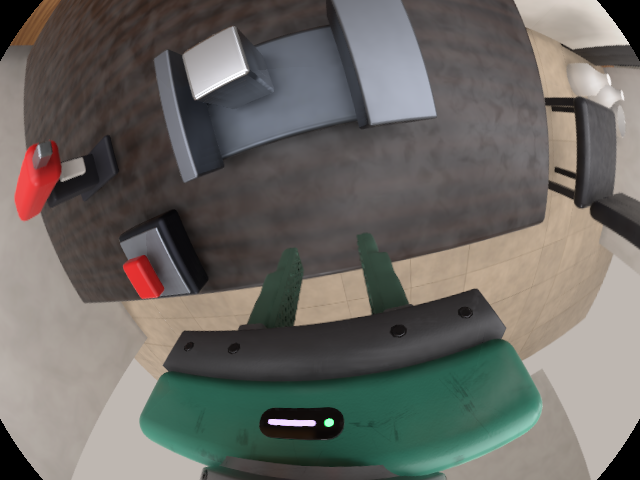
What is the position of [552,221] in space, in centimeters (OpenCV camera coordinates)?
(174.0, -13.8, 98.8)

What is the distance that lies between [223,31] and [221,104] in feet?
0.233

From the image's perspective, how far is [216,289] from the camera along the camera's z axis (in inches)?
13.42

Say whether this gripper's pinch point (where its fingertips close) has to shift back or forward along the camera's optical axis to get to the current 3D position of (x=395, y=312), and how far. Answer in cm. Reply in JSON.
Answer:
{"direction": "back", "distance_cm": 9.2}

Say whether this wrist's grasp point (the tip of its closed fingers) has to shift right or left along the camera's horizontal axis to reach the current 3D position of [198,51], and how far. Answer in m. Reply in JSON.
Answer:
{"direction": "left", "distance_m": 0.098}

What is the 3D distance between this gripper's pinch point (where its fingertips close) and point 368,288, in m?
0.055

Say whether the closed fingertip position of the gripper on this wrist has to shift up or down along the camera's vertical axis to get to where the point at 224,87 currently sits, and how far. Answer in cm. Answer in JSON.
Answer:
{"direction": "up", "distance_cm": 12.2}

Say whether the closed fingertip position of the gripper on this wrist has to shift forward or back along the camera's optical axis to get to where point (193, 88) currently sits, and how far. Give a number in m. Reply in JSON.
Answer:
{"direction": "back", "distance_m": 0.033}

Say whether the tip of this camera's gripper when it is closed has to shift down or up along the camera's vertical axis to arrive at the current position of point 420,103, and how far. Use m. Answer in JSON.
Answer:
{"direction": "up", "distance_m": 0.116}

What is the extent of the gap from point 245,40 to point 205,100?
0.060 metres

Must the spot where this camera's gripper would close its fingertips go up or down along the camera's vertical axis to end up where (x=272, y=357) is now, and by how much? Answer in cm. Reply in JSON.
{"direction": "down", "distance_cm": 2.4}

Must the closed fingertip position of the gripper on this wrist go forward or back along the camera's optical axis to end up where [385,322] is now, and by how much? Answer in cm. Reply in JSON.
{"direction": "back", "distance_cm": 9.4}

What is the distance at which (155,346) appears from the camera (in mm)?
1799

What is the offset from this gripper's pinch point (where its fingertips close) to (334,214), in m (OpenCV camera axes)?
(0.012, -0.041, 0.123)

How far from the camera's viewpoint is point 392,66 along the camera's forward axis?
12.6 cm

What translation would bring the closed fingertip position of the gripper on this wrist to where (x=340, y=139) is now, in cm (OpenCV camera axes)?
(1.7, -12.5, 8.3)

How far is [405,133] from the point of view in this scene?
0.227 m

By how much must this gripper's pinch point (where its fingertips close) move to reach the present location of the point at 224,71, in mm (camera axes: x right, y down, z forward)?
(-74, -129, -37)

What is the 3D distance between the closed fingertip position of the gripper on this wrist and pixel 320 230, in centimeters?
13.5

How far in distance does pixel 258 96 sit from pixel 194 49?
0.278 ft
